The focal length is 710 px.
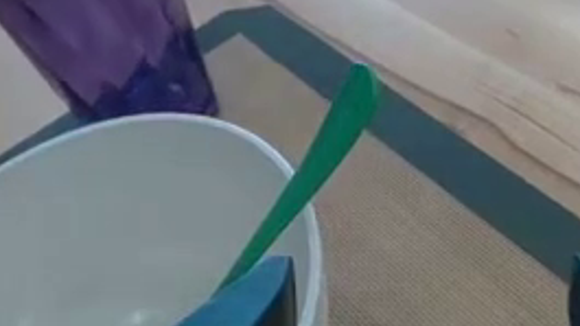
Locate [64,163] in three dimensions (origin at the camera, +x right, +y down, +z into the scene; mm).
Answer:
(-77, 0, 258)

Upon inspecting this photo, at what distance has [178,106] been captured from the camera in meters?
0.339

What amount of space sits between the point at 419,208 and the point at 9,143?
23.2cm

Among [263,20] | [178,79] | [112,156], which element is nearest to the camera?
[112,156]

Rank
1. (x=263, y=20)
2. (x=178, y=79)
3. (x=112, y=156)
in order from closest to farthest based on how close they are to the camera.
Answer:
(x=112, y=156), (x=178, y=79), (x=263, y=20)

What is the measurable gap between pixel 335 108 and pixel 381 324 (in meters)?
0.099

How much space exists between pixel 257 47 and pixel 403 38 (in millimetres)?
81

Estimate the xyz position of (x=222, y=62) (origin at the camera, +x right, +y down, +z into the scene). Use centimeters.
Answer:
(-3.5, -5.4, 39.0)

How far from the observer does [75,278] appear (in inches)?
10.35

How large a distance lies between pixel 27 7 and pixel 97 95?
0.165 feet

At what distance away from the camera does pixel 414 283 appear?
0.856ft

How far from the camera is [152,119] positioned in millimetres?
250

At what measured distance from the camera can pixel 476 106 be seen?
31.1 centimetres

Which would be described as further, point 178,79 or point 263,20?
point 263,20

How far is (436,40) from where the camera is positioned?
0.348 metres

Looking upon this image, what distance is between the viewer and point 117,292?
26.5 cm

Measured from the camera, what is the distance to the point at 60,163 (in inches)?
10.15

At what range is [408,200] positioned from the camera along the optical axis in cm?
28.8

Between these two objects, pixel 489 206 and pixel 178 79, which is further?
pixel 178 79

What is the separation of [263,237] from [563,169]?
5.31 inches

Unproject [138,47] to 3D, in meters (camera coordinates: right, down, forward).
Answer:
(-0.062, -0.049, 0.311)

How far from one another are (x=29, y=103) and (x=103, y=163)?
0.182m
